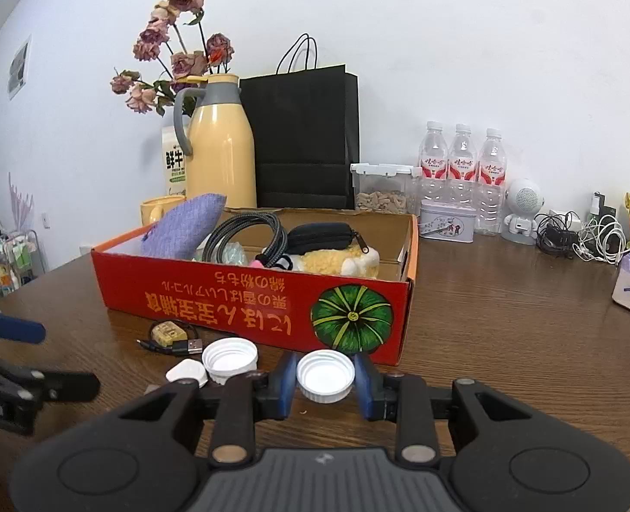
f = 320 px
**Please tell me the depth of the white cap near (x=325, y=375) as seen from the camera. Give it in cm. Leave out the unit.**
13.6

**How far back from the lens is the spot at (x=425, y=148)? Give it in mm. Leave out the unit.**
615

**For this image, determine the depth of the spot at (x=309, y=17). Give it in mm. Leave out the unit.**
624

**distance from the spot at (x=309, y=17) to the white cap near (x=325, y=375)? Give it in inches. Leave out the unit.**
31.5

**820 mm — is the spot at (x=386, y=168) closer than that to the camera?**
Yes

